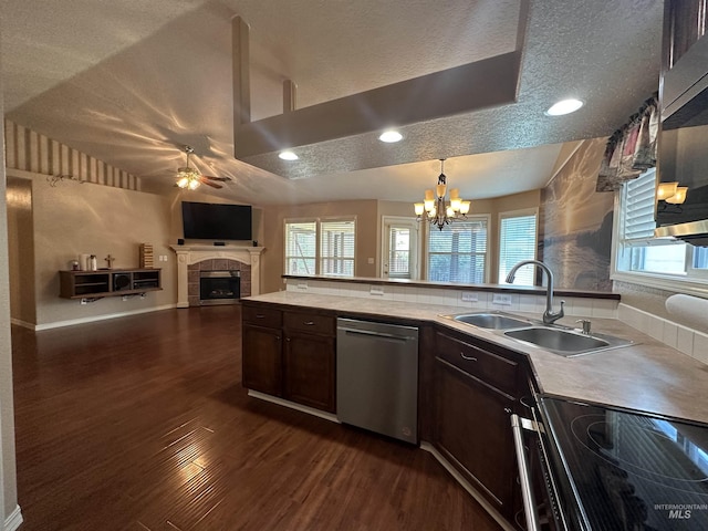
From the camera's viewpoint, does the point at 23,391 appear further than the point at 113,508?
Yes

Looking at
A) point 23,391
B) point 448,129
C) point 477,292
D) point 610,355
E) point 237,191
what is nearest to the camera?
point 610,355

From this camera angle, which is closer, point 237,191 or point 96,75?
point 96,75

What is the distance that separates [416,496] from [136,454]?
5.83ft

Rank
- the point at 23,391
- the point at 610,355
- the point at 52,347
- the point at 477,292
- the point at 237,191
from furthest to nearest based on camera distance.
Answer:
the point at 237,191, the point at 52,347, the point at 23,391, the point at 477,292, the point at 610,355

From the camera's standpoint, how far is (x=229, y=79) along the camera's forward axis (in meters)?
2.79

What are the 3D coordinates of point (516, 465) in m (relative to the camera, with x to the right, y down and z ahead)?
(0.75, 0.93, 1.36)

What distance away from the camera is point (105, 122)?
4047 mm

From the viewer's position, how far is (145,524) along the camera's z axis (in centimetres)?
141

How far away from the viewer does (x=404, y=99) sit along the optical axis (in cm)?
163

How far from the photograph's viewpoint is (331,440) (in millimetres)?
2072

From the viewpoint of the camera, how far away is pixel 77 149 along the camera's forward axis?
5.13m

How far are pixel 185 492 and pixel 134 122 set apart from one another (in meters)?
4.39

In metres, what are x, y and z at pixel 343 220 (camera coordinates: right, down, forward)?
(-0.24, -1.01, 6.59)

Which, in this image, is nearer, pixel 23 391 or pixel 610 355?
pixel 610 355

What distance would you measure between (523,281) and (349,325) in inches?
148

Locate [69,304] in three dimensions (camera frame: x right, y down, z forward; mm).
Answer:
(-4970, 685, 5121)

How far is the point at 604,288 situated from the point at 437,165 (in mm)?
2463

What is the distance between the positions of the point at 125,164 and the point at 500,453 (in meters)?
7.12

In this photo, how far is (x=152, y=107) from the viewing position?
3.46m

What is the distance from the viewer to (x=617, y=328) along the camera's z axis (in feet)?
5.61

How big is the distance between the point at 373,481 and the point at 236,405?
1.39 m

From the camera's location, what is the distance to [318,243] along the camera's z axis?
691cm
